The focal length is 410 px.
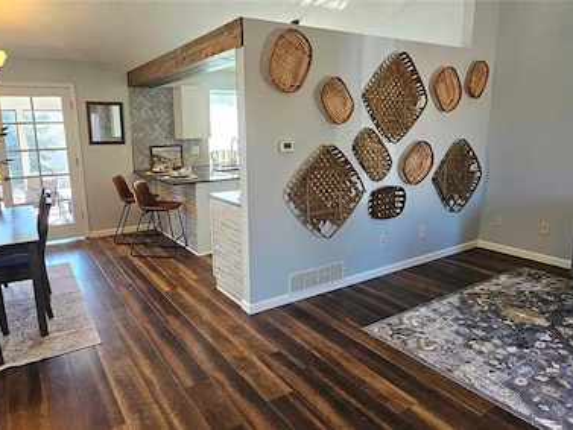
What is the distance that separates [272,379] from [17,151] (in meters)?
4.34

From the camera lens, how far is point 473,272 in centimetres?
413

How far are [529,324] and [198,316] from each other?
236 cm

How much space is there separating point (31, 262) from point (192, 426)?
1521mm

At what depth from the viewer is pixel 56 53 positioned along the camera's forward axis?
449 cm

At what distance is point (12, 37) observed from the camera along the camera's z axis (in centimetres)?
394

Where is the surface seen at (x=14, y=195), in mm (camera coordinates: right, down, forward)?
(-3383, -245, 4811)

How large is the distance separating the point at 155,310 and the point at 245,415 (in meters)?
1.42

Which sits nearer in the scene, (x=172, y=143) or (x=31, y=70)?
(x=31, y=70)

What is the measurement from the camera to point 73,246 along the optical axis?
4.85 meters

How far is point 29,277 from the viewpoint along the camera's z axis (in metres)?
2.69

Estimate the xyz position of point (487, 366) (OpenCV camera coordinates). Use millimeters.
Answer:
(1143, 879, 2515)

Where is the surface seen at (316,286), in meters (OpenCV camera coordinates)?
(0.24, 0.61, 3.55)

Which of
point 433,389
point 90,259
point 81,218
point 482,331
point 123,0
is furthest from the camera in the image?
point 81,218

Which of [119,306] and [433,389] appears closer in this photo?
[433,389]

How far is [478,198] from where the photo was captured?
486 cm

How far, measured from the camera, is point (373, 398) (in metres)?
2.19

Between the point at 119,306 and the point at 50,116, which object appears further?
the point at 50,116

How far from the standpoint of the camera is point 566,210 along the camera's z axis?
4310 millimetres

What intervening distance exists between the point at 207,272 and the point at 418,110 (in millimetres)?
2514

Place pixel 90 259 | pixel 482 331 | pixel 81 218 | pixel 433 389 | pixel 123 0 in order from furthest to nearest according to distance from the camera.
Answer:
pixel 81 218
pixel 90 259
pixel 123 0
pixel 482 331
pixel 433 389

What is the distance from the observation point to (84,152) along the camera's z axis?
5078 millimetres

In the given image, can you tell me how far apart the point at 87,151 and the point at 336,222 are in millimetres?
3484
